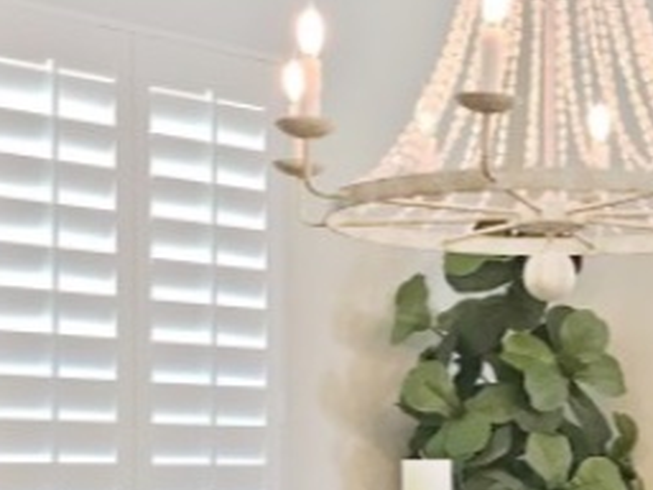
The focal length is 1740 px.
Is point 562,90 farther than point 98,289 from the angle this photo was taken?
No

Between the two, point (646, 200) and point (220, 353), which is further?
point (220, 353)

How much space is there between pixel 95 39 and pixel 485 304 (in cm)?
119

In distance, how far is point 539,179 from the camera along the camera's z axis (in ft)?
7.83

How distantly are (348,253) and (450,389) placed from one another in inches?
17.1

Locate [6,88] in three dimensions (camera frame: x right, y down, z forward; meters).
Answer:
(-0.67, -0.33, 3.82)

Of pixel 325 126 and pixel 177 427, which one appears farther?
pixel 177 427

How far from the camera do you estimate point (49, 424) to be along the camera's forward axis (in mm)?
3807

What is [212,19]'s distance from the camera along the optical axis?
424cm

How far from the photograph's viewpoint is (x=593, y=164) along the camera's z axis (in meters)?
2.67

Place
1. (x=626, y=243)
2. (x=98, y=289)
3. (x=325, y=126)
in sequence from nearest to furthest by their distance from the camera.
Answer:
1. (x=325, y=126)
2. (x=626, y=243)
3. (x=98, y=289)

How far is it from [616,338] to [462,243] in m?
1.81

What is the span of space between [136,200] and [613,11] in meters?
1.55

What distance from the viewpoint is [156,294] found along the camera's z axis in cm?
401

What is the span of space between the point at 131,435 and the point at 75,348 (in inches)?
9.4

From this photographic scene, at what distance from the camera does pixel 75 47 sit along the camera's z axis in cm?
393

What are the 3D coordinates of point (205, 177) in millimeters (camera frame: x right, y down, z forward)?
(-277, -156, 4118)

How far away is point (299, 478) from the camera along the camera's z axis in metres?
4.31

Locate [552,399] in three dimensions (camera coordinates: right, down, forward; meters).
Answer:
(0.55, 0.38, 4.25)

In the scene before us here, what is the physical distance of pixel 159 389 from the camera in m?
4.00

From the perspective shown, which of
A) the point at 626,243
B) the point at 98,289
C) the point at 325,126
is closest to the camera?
the point at 325,126

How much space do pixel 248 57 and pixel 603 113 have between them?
170cm

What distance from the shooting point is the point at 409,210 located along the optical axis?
108 inches
